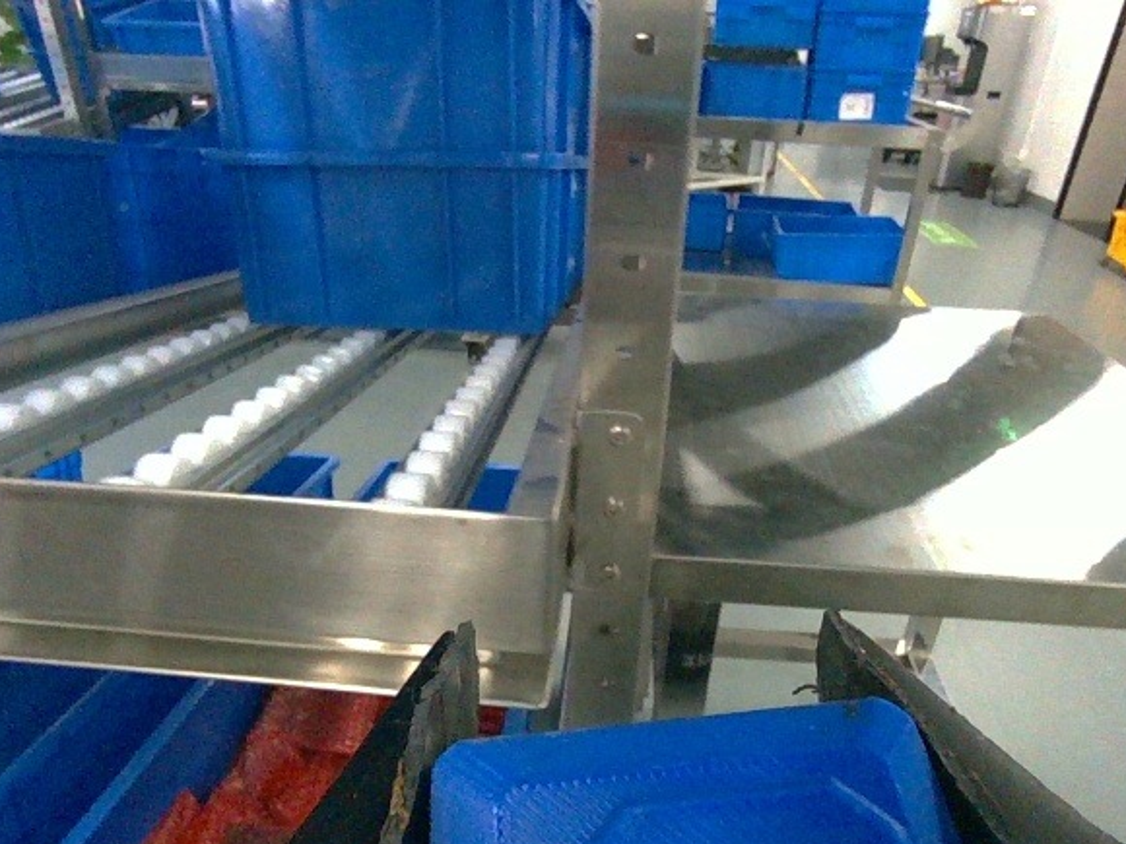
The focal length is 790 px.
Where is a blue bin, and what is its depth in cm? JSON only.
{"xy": [789, 815], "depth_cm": 6.3}
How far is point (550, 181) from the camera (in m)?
0.743
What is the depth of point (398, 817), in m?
0.065
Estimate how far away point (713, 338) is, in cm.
94.2
